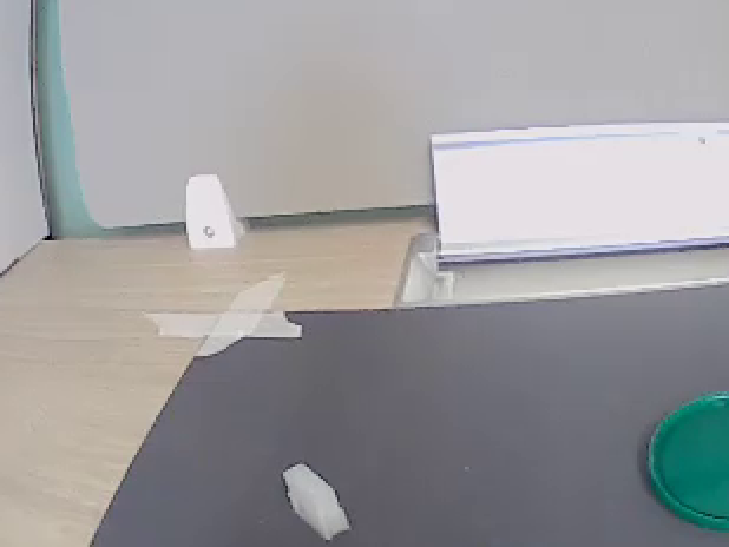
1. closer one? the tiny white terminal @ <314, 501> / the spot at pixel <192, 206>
The tiny white terminal @ <314, 501>
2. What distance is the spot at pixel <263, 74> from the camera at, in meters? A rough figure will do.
Around 0.48 meters
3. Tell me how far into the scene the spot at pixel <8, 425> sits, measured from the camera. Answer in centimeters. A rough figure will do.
Around 33 centimeters
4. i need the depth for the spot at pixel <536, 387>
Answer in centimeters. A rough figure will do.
Around 32 centimeters
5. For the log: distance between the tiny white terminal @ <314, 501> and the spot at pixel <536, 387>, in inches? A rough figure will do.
Around 5 inches
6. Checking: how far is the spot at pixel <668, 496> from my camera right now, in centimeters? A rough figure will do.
Around 22 centimeters
